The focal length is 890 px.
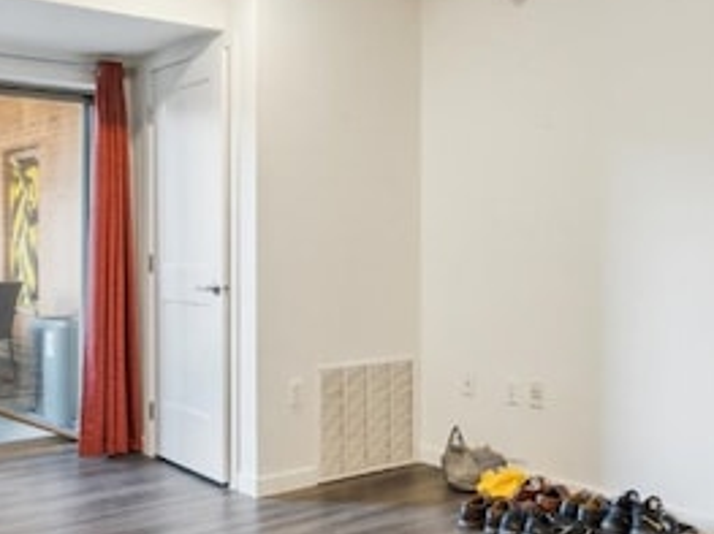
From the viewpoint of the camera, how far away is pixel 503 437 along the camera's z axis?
456 cm

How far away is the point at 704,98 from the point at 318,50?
1841 millimetres

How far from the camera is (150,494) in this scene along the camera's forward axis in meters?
4.34

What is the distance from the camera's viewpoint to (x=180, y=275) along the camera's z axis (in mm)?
4841

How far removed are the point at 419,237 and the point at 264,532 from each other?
1871 mm

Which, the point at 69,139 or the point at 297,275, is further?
the point at 69,139

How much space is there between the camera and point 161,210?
499 centimetres

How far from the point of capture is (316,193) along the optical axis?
177 inches

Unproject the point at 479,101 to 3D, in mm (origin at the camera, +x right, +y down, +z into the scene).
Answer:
(626, -864, 4614)

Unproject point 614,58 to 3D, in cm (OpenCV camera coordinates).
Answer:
(115, -95, 402)

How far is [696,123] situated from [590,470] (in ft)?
5.32

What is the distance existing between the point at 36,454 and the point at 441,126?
9.61ft

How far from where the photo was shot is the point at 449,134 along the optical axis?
4.77 metres

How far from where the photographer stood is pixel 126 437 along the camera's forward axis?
5107mm

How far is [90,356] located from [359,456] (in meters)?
1.63

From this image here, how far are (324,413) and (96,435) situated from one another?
1.41m

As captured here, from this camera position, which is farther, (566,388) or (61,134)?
(61,134)

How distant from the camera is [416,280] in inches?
195

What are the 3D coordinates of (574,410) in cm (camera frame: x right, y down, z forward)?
(100, 66, 424)

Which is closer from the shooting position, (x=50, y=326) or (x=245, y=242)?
(x=245, y=242)

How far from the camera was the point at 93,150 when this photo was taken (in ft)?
16.7
